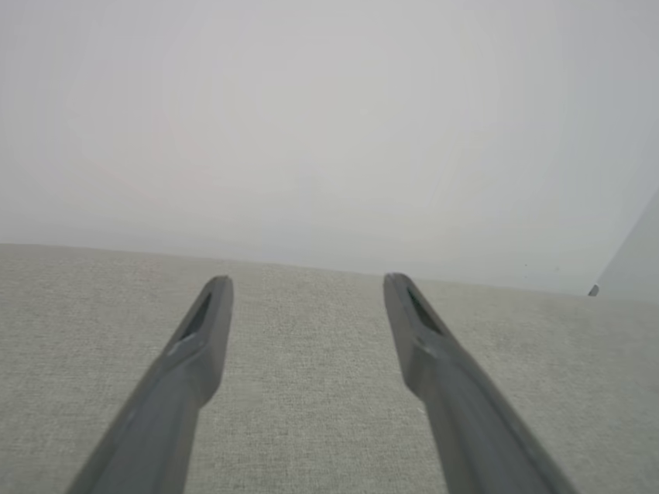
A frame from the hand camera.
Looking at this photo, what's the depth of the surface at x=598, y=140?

59.1 centimeters from the camera.

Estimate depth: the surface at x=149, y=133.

Somewhere near 44.2 centimeters.

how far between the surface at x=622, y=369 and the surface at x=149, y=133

It's about 54.8 centimeters.

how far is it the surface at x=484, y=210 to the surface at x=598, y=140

Looks like 20.5 centimeters.

